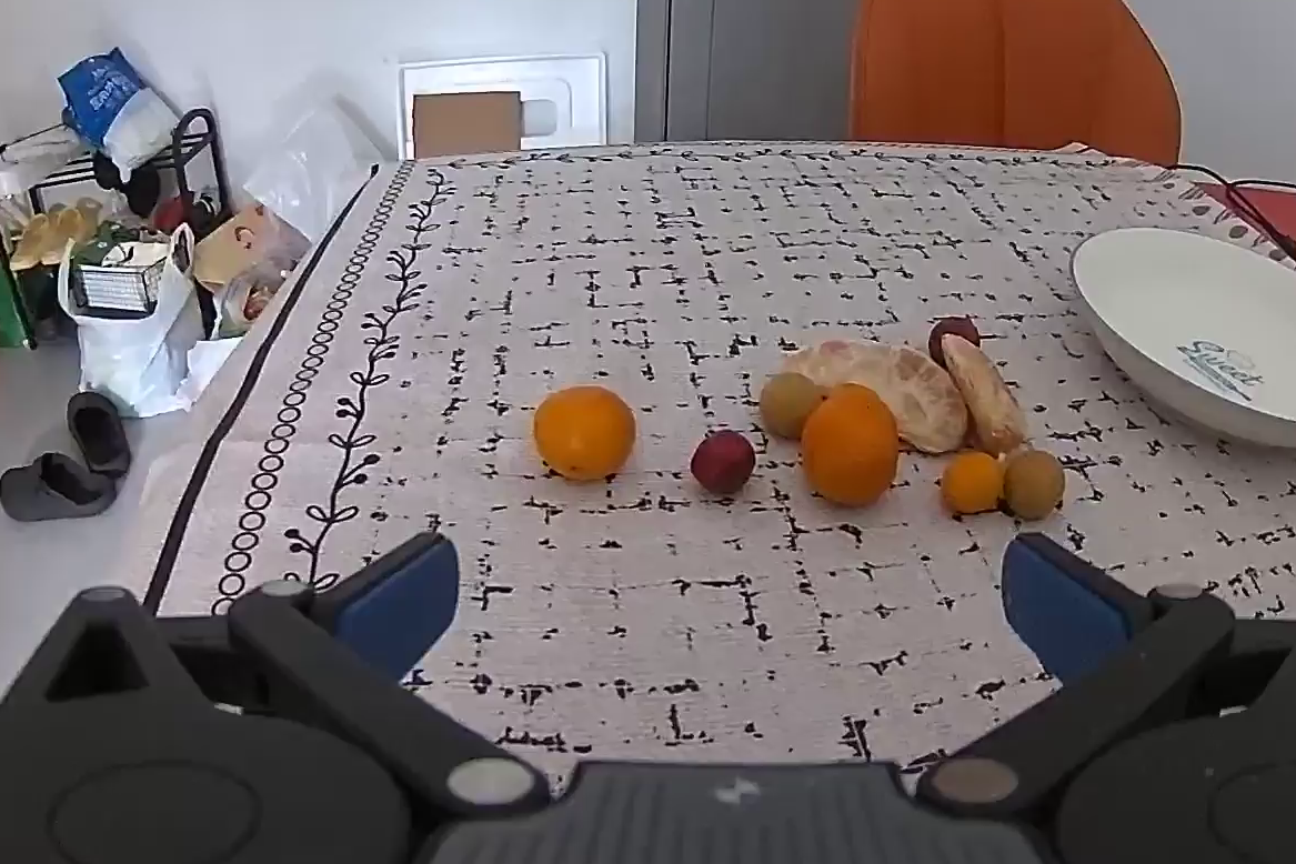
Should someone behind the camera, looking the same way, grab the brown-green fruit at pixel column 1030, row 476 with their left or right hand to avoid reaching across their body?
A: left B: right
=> B
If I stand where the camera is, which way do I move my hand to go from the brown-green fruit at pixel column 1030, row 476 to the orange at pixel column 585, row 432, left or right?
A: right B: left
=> B
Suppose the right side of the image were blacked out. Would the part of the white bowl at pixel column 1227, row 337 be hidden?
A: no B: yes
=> B
